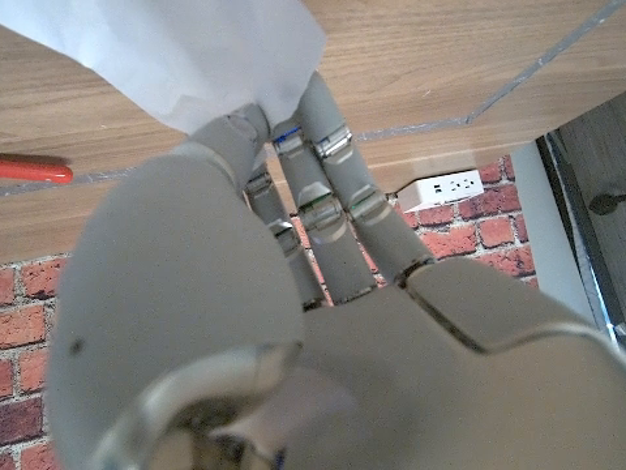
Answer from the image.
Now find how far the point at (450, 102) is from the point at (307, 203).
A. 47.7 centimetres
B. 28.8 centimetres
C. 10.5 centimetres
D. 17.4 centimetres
B.
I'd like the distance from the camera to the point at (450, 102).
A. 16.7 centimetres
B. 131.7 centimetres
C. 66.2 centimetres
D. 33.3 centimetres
D.
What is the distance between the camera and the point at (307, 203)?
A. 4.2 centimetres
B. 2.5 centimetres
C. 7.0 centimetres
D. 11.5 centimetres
D.
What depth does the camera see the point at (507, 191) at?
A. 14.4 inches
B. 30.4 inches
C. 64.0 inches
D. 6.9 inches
B.
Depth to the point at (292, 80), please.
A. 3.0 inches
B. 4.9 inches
B.
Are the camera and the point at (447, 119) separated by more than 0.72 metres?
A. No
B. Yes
A.
